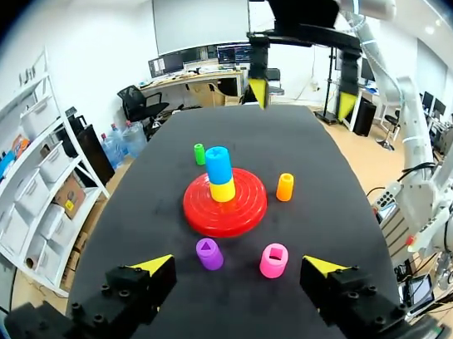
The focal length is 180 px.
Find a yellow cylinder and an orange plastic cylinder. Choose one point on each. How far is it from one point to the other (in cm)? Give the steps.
Yellow cylinder: at (223, 193), depth ≈ 32.1 cm
Orange plastic cylinder: at (285, 184), depth ≈ 33.0 cm
Offset in the image plane ≈ 12.0 cm
Depth offset = 33.0 - 32.1 = 0.9 cm
Distance = √(offset in the image plane² + depth offset²) = √(12.0² + 0.9²) = 12.0 cm
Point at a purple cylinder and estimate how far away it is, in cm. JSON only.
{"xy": [208, 251], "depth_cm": 24.0}
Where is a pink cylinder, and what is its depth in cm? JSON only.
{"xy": [274, 257], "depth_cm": 24.2}
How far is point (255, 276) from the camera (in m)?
0.257
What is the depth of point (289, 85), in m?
2.375
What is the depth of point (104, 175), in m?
1.504
